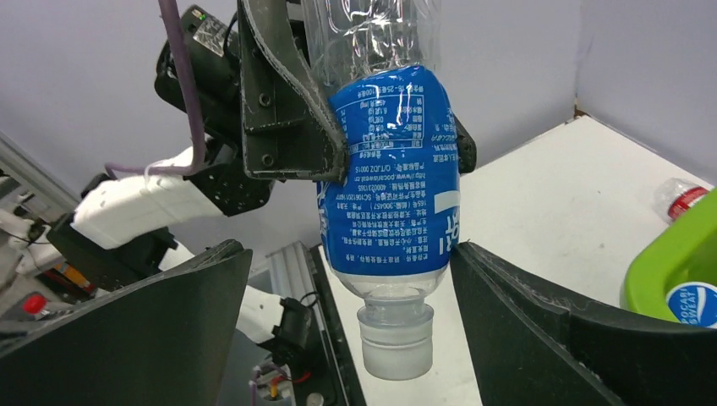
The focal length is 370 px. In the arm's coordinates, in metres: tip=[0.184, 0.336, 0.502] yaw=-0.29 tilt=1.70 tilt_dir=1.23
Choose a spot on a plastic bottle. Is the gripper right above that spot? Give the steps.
Plastic bottle: at (389, 211)
Going straight down, the gripper lands at: (348, 247)
Gap right in the image ~ 0.023 m
Gap up in the image ~ -0.007 m (as if seen from straight overhead; perspective puts the point's pixel above the landing spot)
Image right, in the arm's axes = (cos(yaw), sin(yaw)) = (cos(-0.29), sin(-0.29)) = (0.958, -0.286)
Image up, in the arm's axes = (-sin(yaw), cos(yaw)) = (0.286, 0.958)
Move = gap right * image right + gap up * image up = 0.023 * (0.958, -0.286) + (-0.007) * (0.286, 0.958) = (0.020, -0.013) m
New position = tip + move = (0.184, 0.336) + (0.020, -0.013) = (0.204, 0.323) m
Length of the move = sqrt(0.020**2 + (-0.013)**2) = 0.024 m
Lined up (within 0.02 m)? 0.024 >= 0.02, so no
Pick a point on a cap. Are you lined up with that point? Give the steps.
Cap: at (396, 346)
Going straight down, the gripper lands at: (348, 247)
Gap right in the image ~ 0.010 m
Gap up in the image ~ -0.031 m
Image right, in the arm's axes = (cos(yaw), sin(yaw)) = (cos(-0.29), sin(-0.29)) = (0.958, -0.286)
Image up, in the arm's axes = (-sin(yaw), cos(yaw)) = (0.286, 0.958)
Move = gap right * image right + gap up * image up = 0.010 * (0.958, -0.286) + (-0.031) * (0.286, 0.958) = (0.001, -0.033) m
New position = tip + move = (0.184, 0.336) + (0.001, -0.033) = (0.185, 0.303) m
Length of the move = sqrt(0.001**2 + (-0.033)**2) = 0.033 m
Lined up (within 0.02 m)? 0.033 >= 0.02, so no
